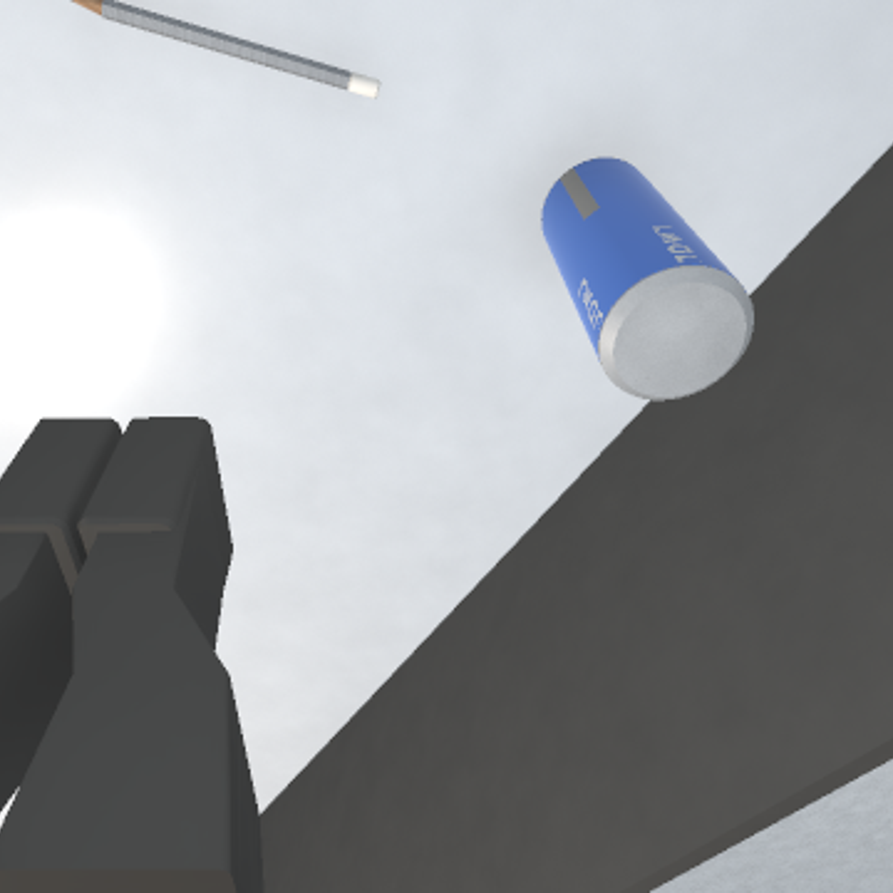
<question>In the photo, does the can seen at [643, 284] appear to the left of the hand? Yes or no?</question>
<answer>no</answer>
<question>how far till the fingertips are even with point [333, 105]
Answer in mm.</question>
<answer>around 290 mm</answer>
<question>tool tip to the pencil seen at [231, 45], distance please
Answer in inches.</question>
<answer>around 11.2 in</answer>
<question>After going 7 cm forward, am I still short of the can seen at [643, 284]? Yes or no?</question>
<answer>yes</answer>
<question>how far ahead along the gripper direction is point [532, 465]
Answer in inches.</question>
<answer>around 11.5 in</answer>
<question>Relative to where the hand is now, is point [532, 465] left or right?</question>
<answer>right</answer>
